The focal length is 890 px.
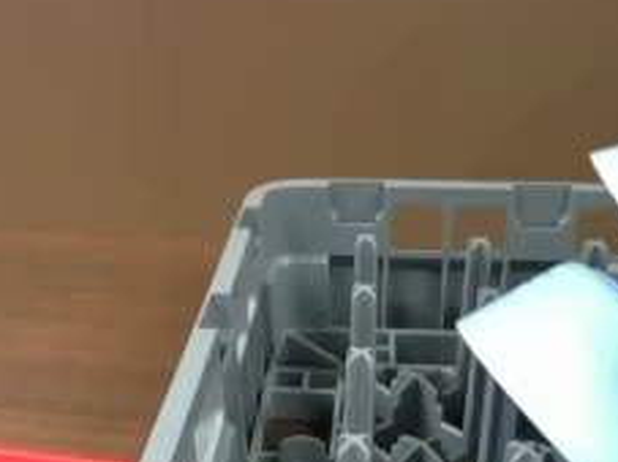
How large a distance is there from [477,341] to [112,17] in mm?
394

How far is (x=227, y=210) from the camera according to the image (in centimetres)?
63.3

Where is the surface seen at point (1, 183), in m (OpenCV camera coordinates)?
(-0.228, -0.035, 0.649)

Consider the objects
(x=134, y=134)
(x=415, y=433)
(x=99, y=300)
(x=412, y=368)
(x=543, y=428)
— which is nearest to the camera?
(x=543, y=428)

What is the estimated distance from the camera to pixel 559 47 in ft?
1.835

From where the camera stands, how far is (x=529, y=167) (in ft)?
1.939

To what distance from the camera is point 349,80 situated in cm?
58.5

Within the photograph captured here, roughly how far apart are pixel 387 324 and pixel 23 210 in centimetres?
31.3

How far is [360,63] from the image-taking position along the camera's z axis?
0.580m

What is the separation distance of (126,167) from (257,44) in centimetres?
13.1

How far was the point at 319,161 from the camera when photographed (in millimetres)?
609

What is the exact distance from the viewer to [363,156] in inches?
23.75

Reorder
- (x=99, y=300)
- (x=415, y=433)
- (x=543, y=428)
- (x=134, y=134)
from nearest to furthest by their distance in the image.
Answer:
(x=543, y=428)
(x=415, y=433)
(x=99, y=300)
(x=134, y=134)

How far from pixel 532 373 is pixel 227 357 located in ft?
0.394

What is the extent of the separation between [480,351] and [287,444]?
12.2 cm

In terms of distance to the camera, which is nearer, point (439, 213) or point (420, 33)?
point (439, 213)

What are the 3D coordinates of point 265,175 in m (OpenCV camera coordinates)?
(-0.031, -0.038, 0.619)

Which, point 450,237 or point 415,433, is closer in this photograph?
point 415,433

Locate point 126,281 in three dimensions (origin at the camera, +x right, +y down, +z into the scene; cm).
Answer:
(-12.2, 3.4, 58.5)

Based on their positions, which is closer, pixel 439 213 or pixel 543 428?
pixel 543 428

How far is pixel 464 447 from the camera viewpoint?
0.388 meters

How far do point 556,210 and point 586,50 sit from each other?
0.485 feet

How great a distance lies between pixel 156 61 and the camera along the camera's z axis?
598 mm
